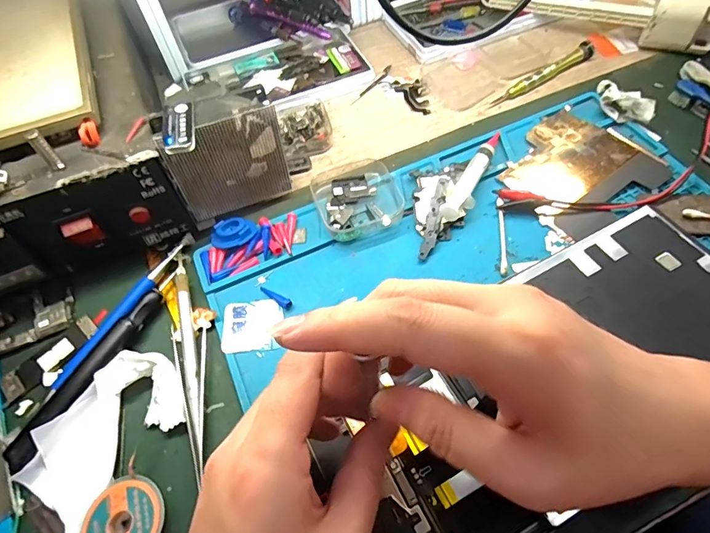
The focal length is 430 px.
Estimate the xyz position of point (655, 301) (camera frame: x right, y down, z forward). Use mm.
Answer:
(190, 22, 273)

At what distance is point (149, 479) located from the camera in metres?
0.238

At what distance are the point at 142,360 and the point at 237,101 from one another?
0.181 meters

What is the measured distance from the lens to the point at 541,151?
354 mm

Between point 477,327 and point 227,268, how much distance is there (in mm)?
223

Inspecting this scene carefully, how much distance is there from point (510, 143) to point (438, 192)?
8.8 centimetres

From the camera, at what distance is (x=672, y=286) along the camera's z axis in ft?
0.908

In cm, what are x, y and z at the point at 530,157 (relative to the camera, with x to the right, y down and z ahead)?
(14.2, -8.8, 35.0)

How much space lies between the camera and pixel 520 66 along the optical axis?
427 millimetres

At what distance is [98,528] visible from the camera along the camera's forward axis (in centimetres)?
22.6

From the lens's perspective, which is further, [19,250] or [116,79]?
[116,79]

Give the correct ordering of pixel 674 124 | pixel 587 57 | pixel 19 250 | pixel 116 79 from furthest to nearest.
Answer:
pixel 587 57 → pixel 674 124 → pixel 116 79 → pixel 19 250

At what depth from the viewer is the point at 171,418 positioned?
0.258 metres

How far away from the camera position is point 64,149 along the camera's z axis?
0.271m

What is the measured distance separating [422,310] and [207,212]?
0.793 feet

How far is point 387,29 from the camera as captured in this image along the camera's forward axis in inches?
18.78

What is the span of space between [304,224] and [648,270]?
0.240 m

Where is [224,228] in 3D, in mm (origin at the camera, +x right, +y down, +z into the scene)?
(-98, -29, 324)

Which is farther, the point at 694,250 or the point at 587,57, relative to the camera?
the point at 587,57

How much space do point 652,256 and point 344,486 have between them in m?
0.252

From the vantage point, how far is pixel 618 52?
436 mm

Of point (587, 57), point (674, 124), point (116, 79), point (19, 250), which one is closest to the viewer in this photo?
point (19, 250)

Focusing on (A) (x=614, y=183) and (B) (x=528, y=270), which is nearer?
(B) (x=528, y=270)
